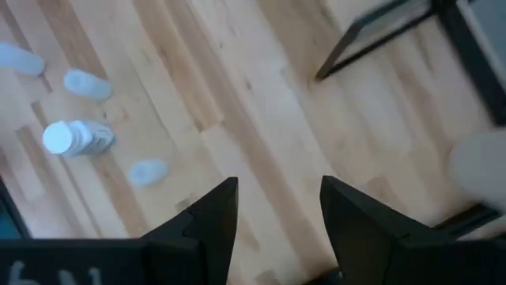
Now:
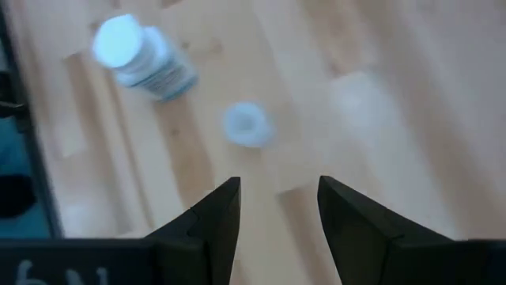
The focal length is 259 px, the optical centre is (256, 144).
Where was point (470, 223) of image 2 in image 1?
[281, 206]
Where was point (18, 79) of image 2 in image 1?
out of view
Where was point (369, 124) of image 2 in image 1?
[223, 157]
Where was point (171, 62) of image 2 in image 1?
[94, 139]
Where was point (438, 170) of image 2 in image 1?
[262, 179]
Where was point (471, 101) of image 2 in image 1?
[276, 138]
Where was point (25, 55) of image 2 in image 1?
out of view
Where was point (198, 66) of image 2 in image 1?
[116, 130]
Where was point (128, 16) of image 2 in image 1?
[61, 122]
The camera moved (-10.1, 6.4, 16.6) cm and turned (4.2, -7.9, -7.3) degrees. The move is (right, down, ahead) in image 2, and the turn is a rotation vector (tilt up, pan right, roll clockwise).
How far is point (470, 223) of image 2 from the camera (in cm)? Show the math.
In image 1: (281, 206)
Lens distortion: small
With the camera's turn undone = (281, 206) rotated by (-4.2, 7.9, 7.3) degrees = (309, 233)
Disparity in x = 309 − 470 = -161 px
Pixels from centre = 309 − 256 = 53 px
Depth = (focal length × move right − pixels from centre × move ahead) / disparity = (259 × (-10.1) − 53 × 16.6) / (-161) = (-2615.9 − 879.8) / (-161) = -3495.7 / (-161) = 21.7 cm
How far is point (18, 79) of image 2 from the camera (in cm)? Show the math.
In image 1: out of view, so can't triangulate
Depth by eye ≈ 29.5 cm
